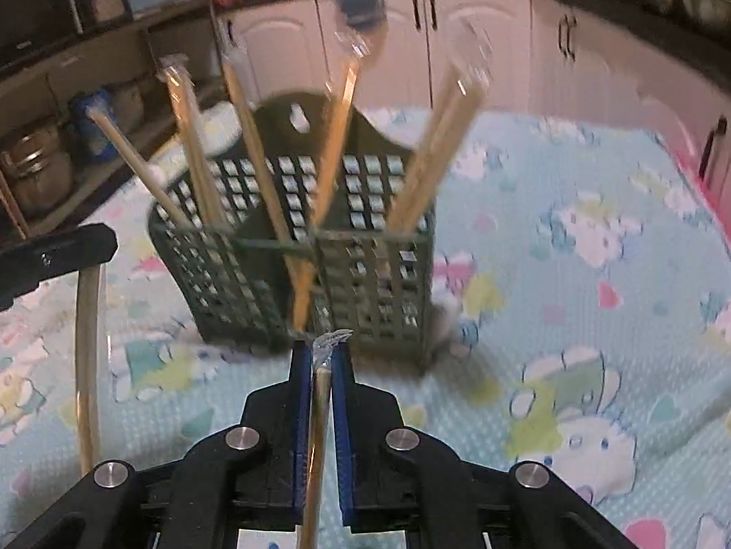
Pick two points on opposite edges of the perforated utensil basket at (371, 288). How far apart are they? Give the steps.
True size ≈ 17.7 cm
Edges: (280, 348), (311, 93)
Apparent size = √((311 - 280)² + (348 - 93)²) = 257 px
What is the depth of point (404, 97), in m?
1.61
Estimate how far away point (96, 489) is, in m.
0.06
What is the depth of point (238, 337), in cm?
31.2
